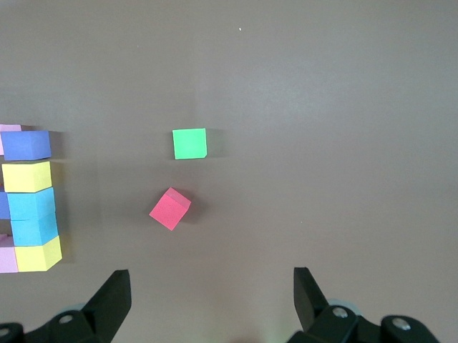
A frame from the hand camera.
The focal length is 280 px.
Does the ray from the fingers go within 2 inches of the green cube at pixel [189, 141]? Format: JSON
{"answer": false}
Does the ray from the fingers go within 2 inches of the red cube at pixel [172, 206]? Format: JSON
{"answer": false}
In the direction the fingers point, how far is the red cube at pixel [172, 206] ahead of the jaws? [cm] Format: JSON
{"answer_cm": 41.7}
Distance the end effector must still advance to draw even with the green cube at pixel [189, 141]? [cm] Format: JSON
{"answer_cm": 41.2}
